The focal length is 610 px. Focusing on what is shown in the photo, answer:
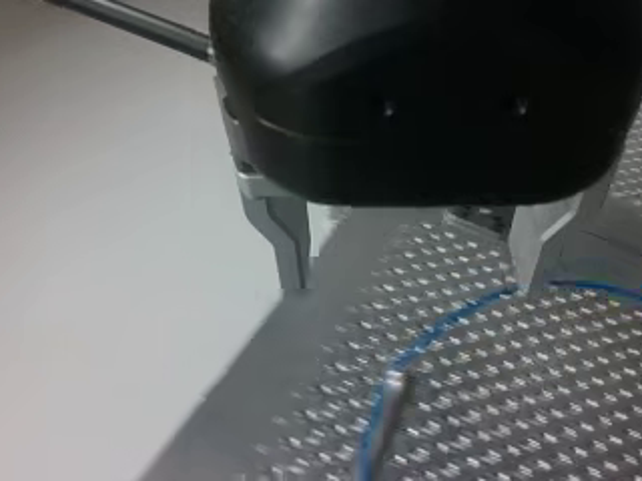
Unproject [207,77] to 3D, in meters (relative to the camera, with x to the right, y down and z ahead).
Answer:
(-0.113, -0.164, 0.631)

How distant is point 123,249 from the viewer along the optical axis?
0.456 meters

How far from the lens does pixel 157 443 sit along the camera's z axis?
352 millimetres

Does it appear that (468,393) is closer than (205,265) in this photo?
Yes

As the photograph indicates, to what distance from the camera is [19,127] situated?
21.54 inches

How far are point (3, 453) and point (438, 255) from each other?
316 millimetres

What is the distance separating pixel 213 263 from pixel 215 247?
0.016 meters

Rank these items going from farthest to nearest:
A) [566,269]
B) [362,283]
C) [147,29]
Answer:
[147,29]
[566,269]
[362,283]

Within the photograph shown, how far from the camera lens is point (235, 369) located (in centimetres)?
39.0

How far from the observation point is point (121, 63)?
63.3cm

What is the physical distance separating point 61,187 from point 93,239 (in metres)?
0.068

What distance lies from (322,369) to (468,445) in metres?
0.103

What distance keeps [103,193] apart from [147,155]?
5.9 cm

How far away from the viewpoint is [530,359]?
41.6 cm

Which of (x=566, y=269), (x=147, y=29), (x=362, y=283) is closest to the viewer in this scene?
(x=362, y=283)

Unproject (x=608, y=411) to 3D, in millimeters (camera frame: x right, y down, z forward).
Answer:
(192, 114, 392)

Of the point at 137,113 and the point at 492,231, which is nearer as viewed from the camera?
the point at 492,231

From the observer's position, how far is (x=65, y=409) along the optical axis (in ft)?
1.193

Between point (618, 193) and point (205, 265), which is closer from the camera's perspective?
point (205, 265)

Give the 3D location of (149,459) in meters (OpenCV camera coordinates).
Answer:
(-0.095, 0.123, 0.345)

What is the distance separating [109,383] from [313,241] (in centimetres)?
18.0

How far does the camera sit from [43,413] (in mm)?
361

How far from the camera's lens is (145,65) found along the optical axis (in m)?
0.636
